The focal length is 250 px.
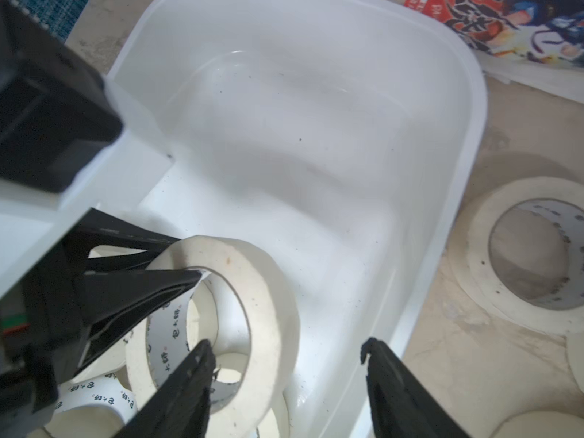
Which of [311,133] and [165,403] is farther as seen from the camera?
[311,133]

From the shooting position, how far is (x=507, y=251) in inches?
9.12

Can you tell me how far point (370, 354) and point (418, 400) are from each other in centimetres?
2.7

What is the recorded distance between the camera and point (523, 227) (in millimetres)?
232

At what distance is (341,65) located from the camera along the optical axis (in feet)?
0.885

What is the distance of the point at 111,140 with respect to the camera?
0.070 metres

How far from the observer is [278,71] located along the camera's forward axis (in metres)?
0.305

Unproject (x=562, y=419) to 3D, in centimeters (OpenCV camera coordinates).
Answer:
(22.6, 15.6, 20.8)

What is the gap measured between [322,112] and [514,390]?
309 millimetres

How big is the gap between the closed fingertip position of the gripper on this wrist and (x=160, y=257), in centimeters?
10.5

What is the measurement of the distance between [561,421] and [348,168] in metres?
0.273

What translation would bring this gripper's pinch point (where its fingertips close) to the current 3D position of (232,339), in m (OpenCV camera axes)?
(-0.066, 0.075, 0.178)

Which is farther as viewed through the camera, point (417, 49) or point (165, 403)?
point (417, 49)

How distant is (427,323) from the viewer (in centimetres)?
23.8

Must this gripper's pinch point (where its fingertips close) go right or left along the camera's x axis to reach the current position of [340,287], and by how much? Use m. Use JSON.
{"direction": "right", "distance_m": 0.050}

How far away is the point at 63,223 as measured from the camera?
7.4 cm

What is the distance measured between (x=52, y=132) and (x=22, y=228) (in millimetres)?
28

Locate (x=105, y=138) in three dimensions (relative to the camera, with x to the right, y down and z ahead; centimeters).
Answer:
(-5.3, -2.1, 6.9)

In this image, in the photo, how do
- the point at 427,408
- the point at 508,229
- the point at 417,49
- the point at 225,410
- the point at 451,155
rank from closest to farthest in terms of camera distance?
the point at 427,408 < the point at 225,410 < the point at 451,155 < the point at 417,49 < the point at 508,229

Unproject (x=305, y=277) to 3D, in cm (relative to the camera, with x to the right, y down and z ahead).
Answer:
(1.5, 5.8, 26.6)

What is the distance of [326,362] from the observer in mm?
248

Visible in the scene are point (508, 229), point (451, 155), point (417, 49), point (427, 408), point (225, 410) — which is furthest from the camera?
point (508, 229)

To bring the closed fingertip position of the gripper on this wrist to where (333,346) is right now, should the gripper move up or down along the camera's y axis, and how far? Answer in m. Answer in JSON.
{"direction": "down", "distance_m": 0.070}

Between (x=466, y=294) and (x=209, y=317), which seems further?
(x=209, y=317)

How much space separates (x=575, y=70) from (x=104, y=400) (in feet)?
1.793

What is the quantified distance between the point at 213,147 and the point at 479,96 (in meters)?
0.270

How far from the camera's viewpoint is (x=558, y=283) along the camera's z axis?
0.219 metres
